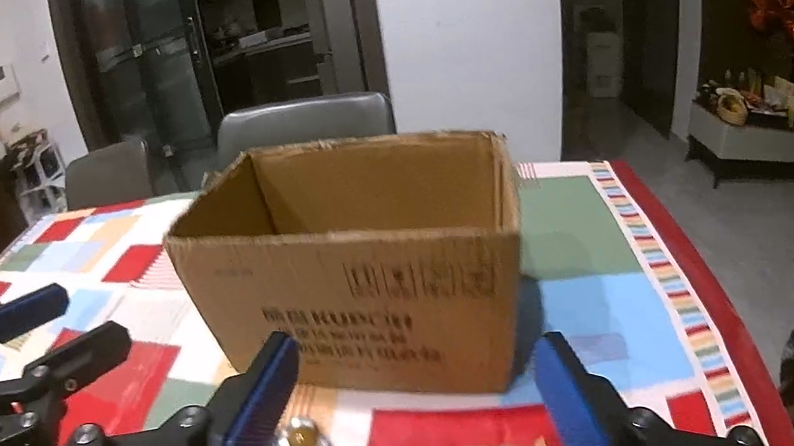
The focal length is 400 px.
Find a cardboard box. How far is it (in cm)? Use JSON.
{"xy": [379, 250], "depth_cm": 20.5}
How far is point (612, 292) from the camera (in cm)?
34.4
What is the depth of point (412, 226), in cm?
36.6
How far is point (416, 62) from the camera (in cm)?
122.8
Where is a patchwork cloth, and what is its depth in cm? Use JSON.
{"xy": [601, 279], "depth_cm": 36.1}
